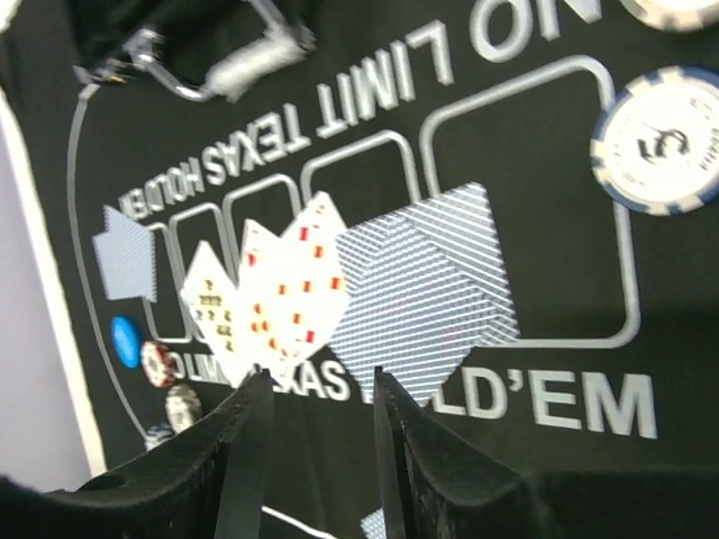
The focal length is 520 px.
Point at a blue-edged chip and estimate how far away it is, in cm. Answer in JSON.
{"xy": [663, 143], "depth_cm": 14.6}
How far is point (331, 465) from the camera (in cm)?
30.1
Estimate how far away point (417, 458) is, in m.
0.086
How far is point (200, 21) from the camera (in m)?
0.275
